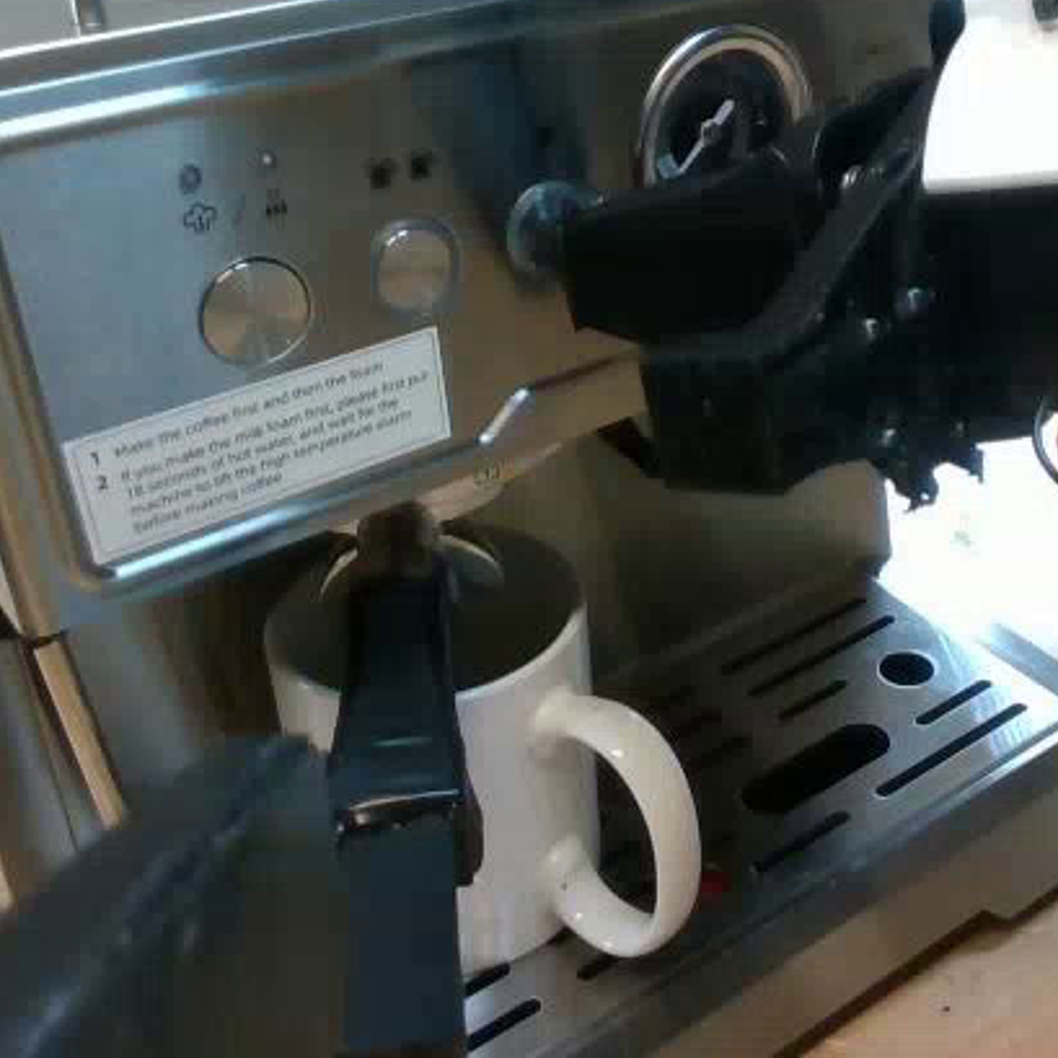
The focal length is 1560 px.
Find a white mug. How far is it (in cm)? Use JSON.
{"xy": [531, 715], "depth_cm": 38.6}
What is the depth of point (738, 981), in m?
0.426
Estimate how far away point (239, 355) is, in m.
0.271
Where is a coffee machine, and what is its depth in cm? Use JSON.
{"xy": [234, 146], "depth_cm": 25.7}
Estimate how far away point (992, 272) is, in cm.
23.6
